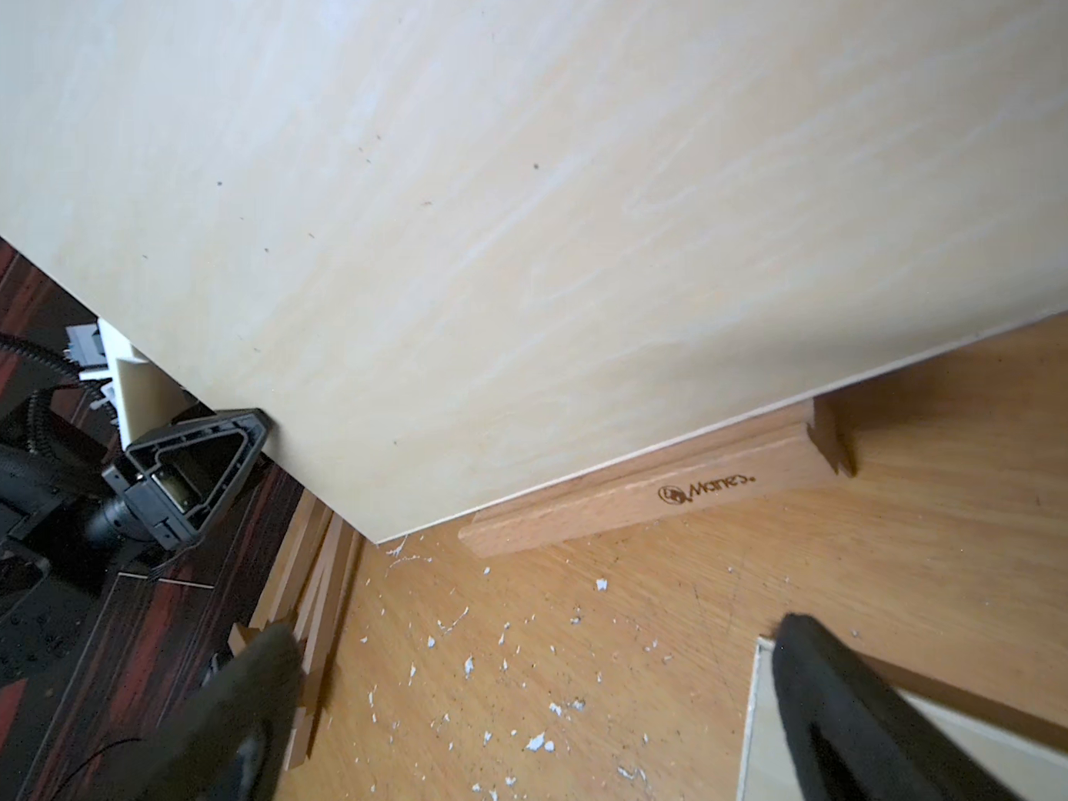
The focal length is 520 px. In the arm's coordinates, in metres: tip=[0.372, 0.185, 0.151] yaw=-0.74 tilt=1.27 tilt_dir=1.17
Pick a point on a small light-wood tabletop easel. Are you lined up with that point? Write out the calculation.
Small light-wood tabletop easel: at (658, 492)
Where the gripper would land, going straight down: (857, 717)
Offset right in the picture ~ -0.045 m
Offset up in the picture ~ 0.081 m
Picture right, in the arm's axes = (cos(yaw), sin(yaw)) = (cos(-0.74), sin(-0.74)) = (0.738, -0.674)
Picture up, in the arm's axes = (-sin(yaw), cos(yaw)) = (0.674, 0.738)
Move = offset right * picture right + offset up * picture up = -0.045 * (0.738, -0.674) + 0.081 * (0.674, 0.738) = (0.021, 0.090) m
New position = tip + move = (0.372, 0.185) + (0.021, 0.090) = (0.393, 0.275) m
Distance to move = sqrt(0.021**2 + 0.090**2) = 0.092 m
Lined up (within 0.02 m)? 0.092 >= 0.02, so no
